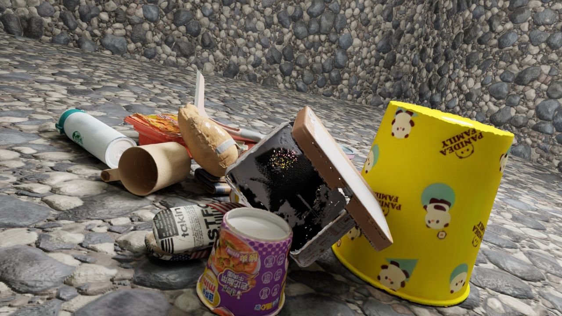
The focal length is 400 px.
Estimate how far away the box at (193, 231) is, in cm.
56.5
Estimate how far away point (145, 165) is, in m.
0.69
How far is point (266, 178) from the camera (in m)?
0.62
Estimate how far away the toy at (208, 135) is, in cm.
78.7
